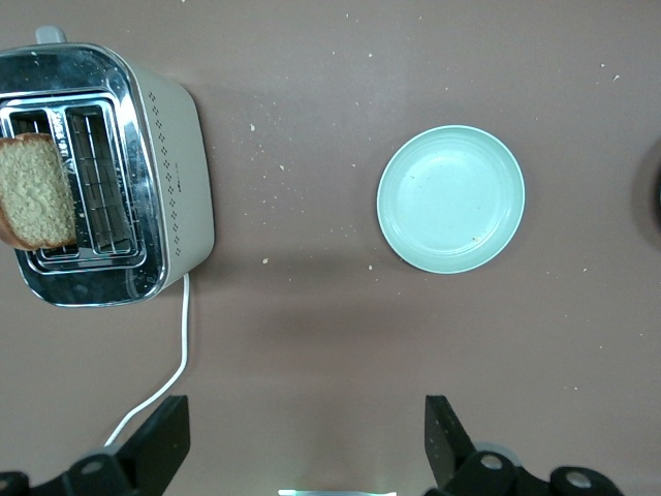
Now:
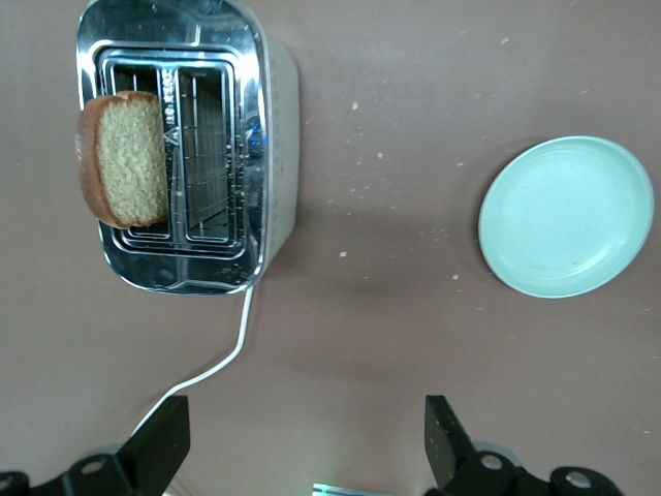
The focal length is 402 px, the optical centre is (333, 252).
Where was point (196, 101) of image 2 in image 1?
[92, 137]
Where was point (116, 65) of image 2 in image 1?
[12, 113]
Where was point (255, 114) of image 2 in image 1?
[134, 138]
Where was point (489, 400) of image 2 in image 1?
[426, 380]
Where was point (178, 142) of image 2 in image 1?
[74, 171]
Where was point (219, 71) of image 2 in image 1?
[100, 108]
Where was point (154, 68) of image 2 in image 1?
[44, 112]
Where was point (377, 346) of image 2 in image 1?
[312, 343]
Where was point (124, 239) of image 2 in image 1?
[40, 262]
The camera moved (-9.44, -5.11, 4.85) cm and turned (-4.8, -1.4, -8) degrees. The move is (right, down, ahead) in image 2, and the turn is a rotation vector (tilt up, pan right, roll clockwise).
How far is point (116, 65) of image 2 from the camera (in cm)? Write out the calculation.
In image 1: (12, 113)
Lens distortion: small
With the camera's turn undone = (12, 113) rotated by (4.8, 1.4, 8) degrees = (41, 33)
Disparity in x = 41 - 116 = -75 px
Pixels from centre = 41 - 333 = -292 px
Depth = (focal length · move right - pixels from centre · move ahead) / disparity = (402 · (-9.44) - (-292) · 4.85) / (-75) = (-3794.88 - (-1416.2)) / (-75) = -2378.68 / (-75) = 31.7 cm
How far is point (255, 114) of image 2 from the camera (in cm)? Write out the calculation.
In image 1: (134, 138)
Lens distortion: small
With the camera's turn undone = (134, 138) rotated by (4.8, 1.4, 8) degrees = (161, 75)
Disparity in x = 161 - 255 = -94 px
Pixels from centre = 161 - 333 = -172 px
Depth = (focal length · move right - pixels from centre · move ahead) / disparity = (402 · (-9.44) - (-172) · 4.85) / (-94) = (-3794.88 - (-834.2)) / (-94) = -2960.68 / (-94) = 31.5 cm
